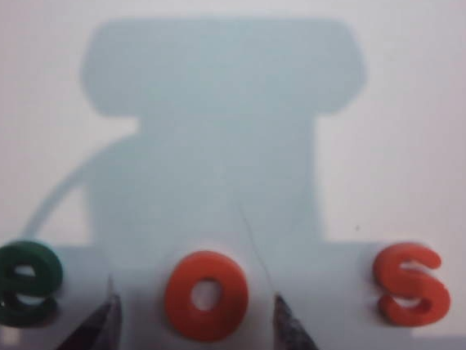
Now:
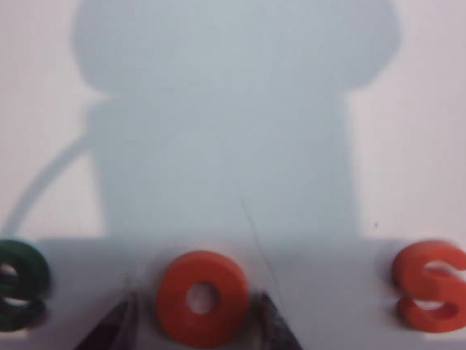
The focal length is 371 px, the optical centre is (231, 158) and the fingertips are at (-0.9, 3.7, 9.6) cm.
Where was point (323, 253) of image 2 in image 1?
[313, 255]
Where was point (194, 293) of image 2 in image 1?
[200, 289]
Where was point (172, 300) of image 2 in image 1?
[179, 296]
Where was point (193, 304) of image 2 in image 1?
[198, 299]
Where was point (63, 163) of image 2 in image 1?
[80, 178]
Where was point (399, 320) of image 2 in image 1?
[380, 316]
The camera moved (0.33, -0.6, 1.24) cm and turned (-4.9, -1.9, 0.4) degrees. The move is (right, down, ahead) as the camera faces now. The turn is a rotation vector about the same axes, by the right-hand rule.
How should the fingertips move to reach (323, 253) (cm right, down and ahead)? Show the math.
Same point in image 1: (313, 255)
Lens distortion: small
With the camera's turn undone = (313, 255) rotated by (4.9, 1.9, -0.4) degrees = (325, 222)
Disparity in y = 222 − 253 = -31 px
Pixels from centre = 222 − 158 = 64 px
Depth = (focal length × move down − pixels from centre × move ahead) ÷ disparity = (371 × (-0.6) − 64 × 1.24) ÷ (-31) = (-222.6 − 79.36) ÷ (-31) = -301.96 ÷ (-31) = 9.7 cm
Right of the camera = (x − centre x) × depth ÷ focal length = (323 − 231) × 9.7 ÷ 371 = 2.4 cm
Down from the camera = (y − centre y) × depth ÷ focal length = (253 − 158) × 9.7 ÷ 371 = 2.5 cm
From the fingertips = (right, down, depth) − fingertips = (2.4, 2.5, 9.7) − (-0.9, 3.7, 9.6) = (3.3, -1.2, 0.1) cm
Between the fingers? maybe
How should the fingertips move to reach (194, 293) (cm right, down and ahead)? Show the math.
Same point in image 1: (200, 289)
Lens distortion: small
With the camera's turn undone = (200, 289) rotated by (4.9, 1.9, -0.4) degrees = (214, 254)
Disparity in y = 254 − 293 = -39 px
Pixels from centre = 254 − 158 = 96 px
Depth = (focal length × move down − pixels from centre × move ahead) ÷ disparity = (371 × (-0.6) − 96 × 1.24) ÷ (-39) = (-222.6 − 119.04) ÷ (-39) = -341.64 ÷ (-39) = 8.8 cm
Right of the camera = (x − centre x) × depth ÷ focal length = (194 − 231) × 8.8 ÷ 371 = -0.9 cm
Down from the camera = (y − centre y) × depth ÷ focal length = (293 − 158) × 8.8 ÷ 371 = 3.2 cm
From the fingertips = (right, down, depth) − fingertips = (-0.9, 3.2, 8.8) − (-0.9, 3.7, 9.6) = (0.0, -0.5, -0.8) cm
Between the fingers? yes
